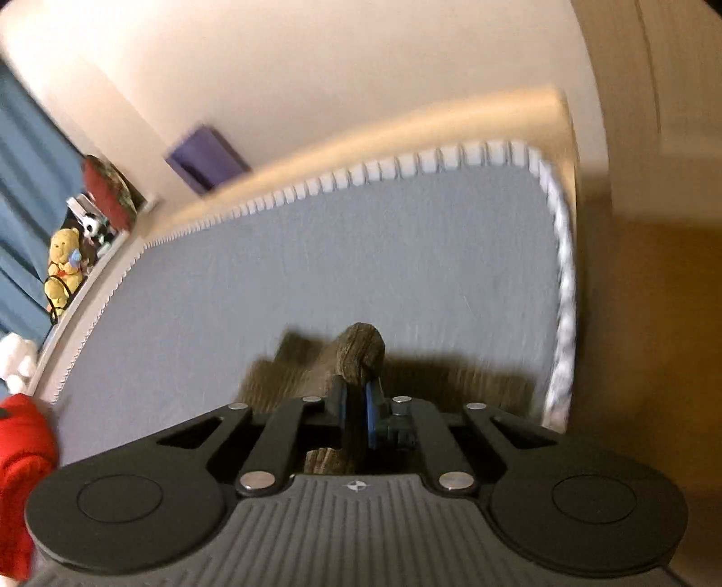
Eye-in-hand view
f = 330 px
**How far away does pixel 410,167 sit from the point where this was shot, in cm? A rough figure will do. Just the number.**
41

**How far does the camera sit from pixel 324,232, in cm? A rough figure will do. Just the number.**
44

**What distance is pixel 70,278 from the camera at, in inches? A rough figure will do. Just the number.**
42

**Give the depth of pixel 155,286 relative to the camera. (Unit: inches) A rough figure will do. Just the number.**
31

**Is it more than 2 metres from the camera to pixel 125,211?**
no

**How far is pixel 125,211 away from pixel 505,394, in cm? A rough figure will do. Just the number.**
146

